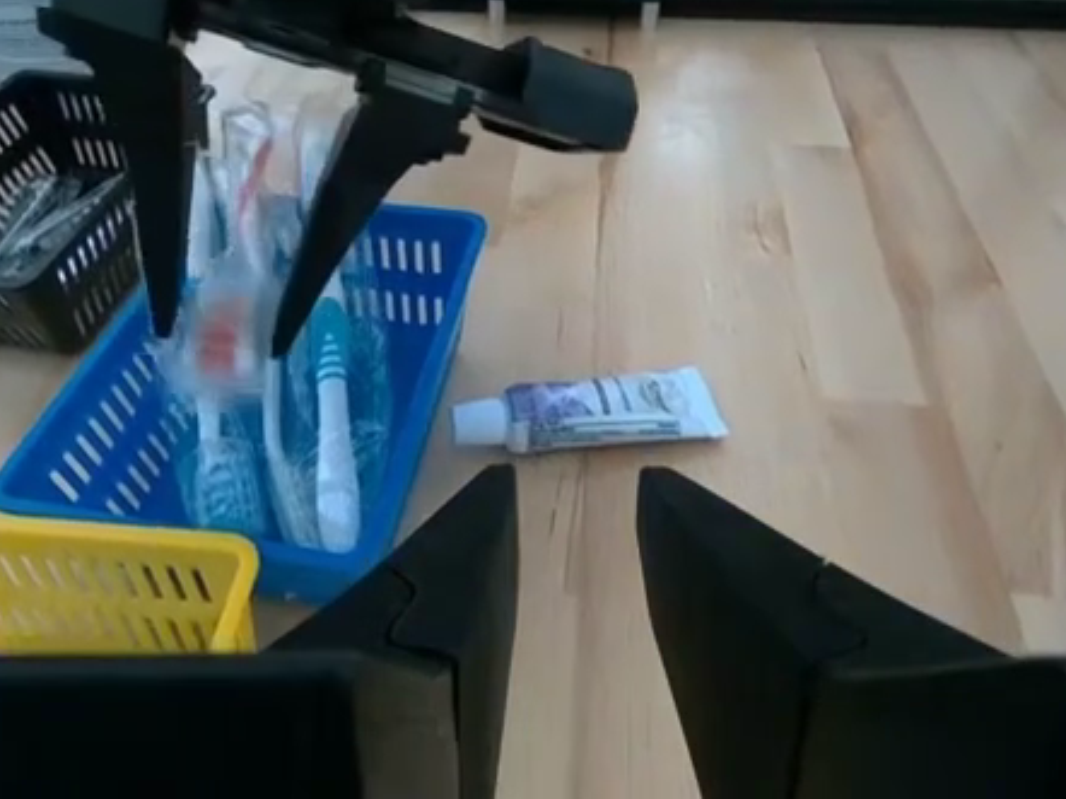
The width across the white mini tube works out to 0.024 metres.
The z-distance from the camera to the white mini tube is 0.286 metres.
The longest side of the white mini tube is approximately 0.099 metres.
